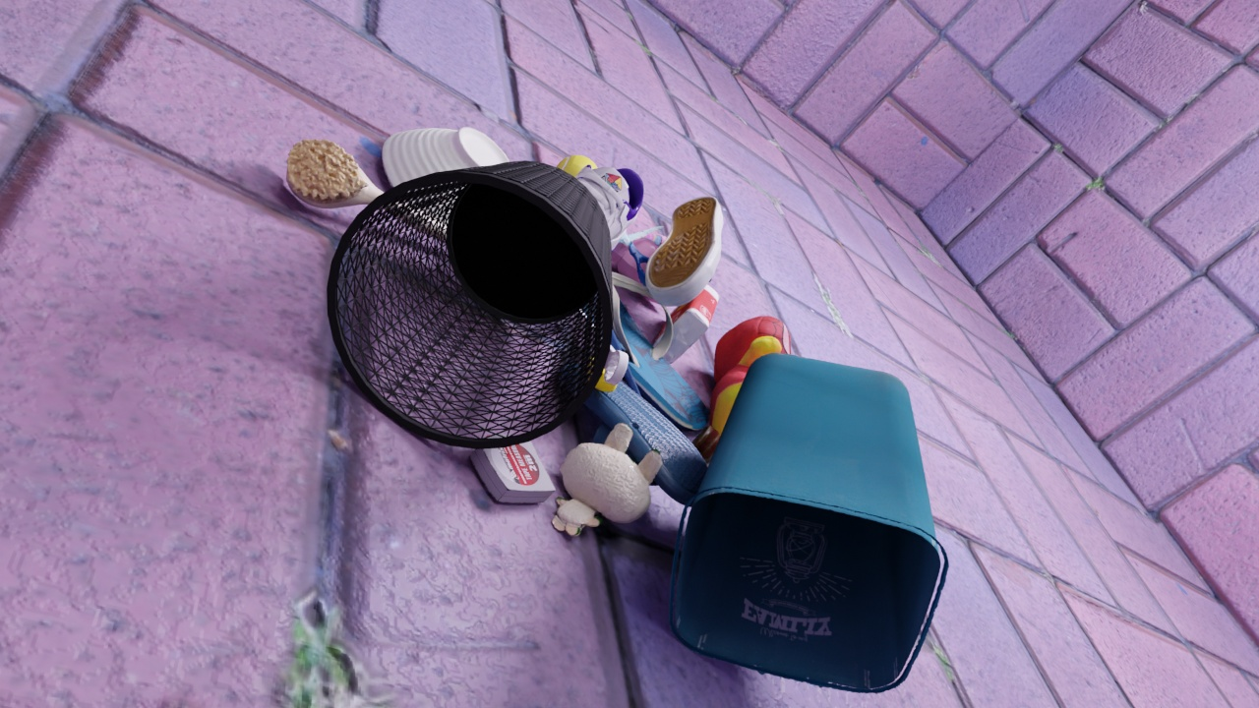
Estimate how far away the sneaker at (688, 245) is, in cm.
112.3
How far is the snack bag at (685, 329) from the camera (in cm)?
113.5
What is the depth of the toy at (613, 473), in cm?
78.4
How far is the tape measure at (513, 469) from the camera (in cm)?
74.9
